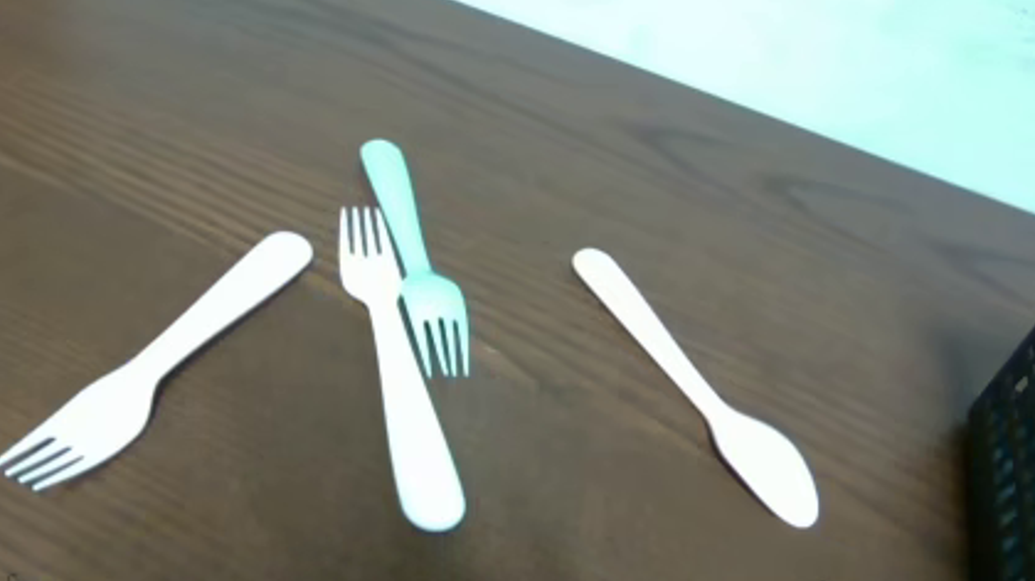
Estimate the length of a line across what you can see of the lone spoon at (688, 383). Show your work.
Actual size ≈ 15.2 cm
Edge pixels: (572, 264), (816, 514)
Size in the image = sqrt((816 - 572)^2 + (514 - 264)^2) = 349 px
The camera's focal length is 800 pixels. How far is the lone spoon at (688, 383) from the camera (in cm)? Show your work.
Distance from the camera = focal length * actual size / size in the image = 800 * 15.2 / 349 = 34.8 cm
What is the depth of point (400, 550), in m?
0.26
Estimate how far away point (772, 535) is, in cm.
29.7
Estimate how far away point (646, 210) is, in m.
0.44
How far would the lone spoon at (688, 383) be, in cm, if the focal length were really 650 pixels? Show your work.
Distance from the camera = focal length * actual size / size in the image = 650 * 15.2 / 349 = 28.3 cm
